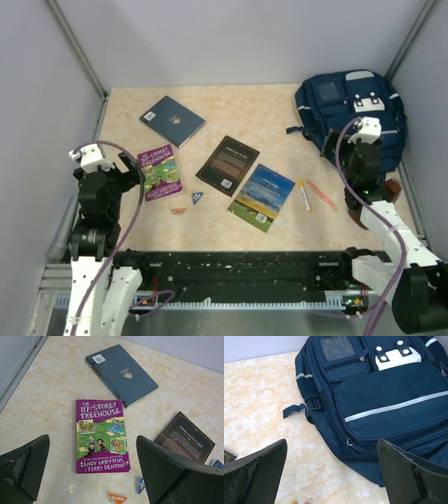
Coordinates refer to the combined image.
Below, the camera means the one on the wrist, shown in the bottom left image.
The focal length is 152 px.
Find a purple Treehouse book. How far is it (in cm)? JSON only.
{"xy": [101, 436], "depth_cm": 38.6}
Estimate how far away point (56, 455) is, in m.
0.372
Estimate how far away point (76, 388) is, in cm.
46.2
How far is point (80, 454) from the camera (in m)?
0.359
